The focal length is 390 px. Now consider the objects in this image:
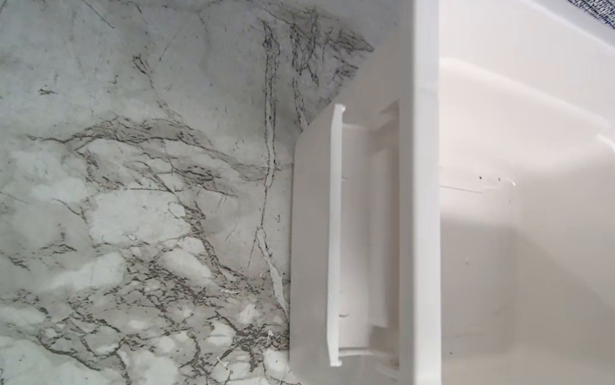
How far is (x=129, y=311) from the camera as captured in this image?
0.246 meters

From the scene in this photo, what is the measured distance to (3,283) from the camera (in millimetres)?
221

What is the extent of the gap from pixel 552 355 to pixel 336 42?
1.126ft

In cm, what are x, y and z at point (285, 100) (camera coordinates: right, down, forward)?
(-1.6, -6.7, 32.2)

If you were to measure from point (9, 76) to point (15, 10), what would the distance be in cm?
3.8

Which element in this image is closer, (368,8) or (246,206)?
(246,206)

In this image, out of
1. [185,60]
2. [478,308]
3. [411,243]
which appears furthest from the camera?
[478,308]

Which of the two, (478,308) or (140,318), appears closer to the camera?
(140,318)

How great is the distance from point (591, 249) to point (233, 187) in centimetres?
33.2

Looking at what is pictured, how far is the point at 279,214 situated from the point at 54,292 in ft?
0.502

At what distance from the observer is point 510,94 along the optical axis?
283mm

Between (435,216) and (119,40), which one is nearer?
(435,216)

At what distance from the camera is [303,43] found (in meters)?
0.338

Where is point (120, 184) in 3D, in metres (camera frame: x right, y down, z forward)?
(-0.120, -0.003, 0.257)

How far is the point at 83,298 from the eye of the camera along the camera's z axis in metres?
0.237

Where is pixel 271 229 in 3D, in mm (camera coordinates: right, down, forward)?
(-27, 28, 298)

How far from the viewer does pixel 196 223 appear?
0.274m

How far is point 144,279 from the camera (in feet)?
0.832

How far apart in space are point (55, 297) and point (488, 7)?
0.923 feet

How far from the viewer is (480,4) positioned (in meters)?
0.200

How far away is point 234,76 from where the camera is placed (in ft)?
1.001

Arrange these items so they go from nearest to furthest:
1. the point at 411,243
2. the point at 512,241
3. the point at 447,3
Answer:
1. the point at 411,243
2. the point at 447,3
3. the point at 512,241

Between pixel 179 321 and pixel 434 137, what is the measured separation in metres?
0.199
